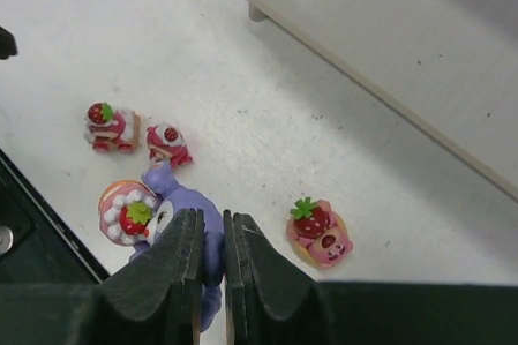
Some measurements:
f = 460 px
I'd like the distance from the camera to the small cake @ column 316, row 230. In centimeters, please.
Looks like 39.9 centimeters.
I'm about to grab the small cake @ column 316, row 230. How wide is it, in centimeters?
That'd be about 5.3 centimeters.
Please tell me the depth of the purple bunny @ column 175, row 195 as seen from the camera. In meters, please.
That's 0.179 meters.
